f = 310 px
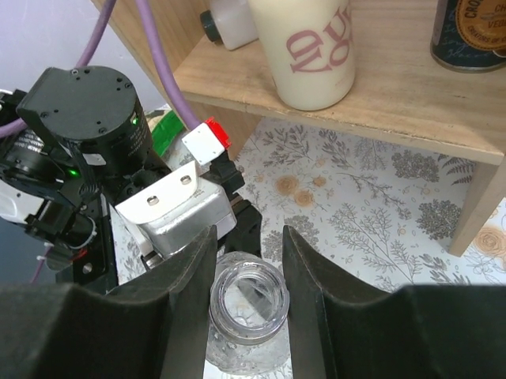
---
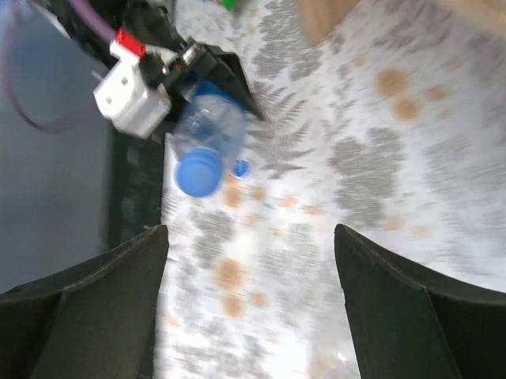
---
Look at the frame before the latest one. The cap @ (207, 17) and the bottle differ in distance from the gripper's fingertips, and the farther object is the cap.
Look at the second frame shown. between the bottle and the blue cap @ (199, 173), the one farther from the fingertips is the bottle.
